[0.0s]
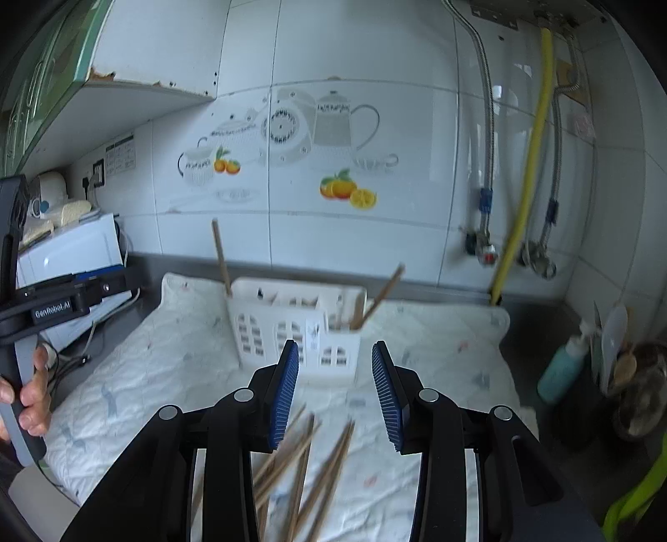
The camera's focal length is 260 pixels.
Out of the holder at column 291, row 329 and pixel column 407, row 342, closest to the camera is the holder at column 291, row 329.
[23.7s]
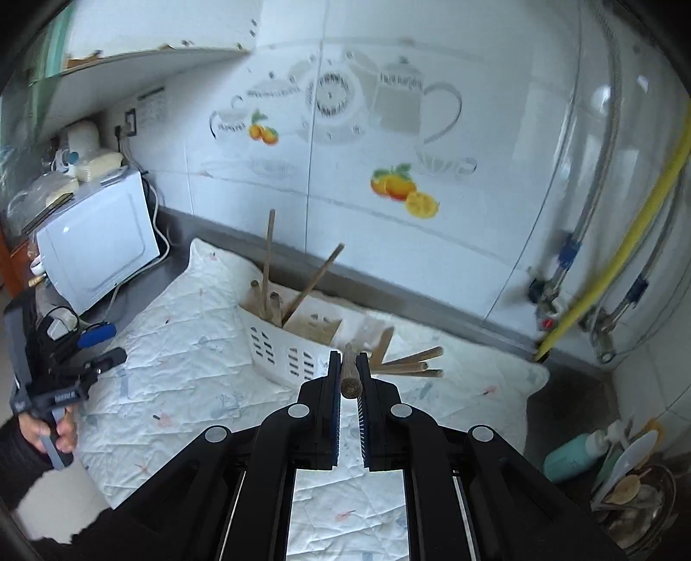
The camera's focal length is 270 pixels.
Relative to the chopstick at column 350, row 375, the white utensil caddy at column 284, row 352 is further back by 22.3 cm.
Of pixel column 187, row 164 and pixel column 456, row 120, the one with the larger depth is pixel column 187, row 164.
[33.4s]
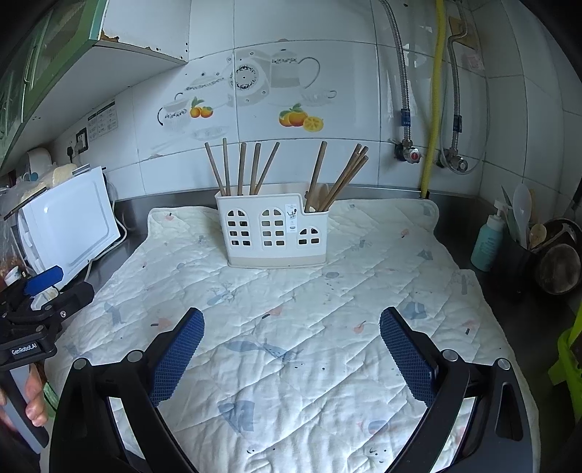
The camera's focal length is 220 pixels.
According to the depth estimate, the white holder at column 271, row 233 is 38.7 cm from the camera.
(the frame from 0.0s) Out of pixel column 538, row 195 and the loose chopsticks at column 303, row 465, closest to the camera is the loose chopsticks at column 303, row 465.
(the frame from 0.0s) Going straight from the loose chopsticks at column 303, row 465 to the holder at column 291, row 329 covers 17.9 cm.
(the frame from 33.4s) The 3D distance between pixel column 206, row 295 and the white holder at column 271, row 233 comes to 15.5 cm.
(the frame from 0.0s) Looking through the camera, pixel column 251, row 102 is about 37.7 cm away.
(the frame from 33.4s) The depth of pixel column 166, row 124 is 46.4 cm.
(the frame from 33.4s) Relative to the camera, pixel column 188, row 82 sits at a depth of 40.6 cm.
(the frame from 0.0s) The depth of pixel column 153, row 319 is 49.3 cm.
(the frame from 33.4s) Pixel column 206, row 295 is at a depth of 35.6 cm.
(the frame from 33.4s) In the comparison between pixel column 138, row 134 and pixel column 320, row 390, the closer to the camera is pixel column 320, row 390.
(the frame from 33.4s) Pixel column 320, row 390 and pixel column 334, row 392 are 1.6 cm apart.
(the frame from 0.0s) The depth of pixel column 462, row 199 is 38.7 cm.
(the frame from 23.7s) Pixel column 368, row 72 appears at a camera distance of 25.1 cm.
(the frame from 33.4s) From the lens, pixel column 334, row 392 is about 20.6 cm away.
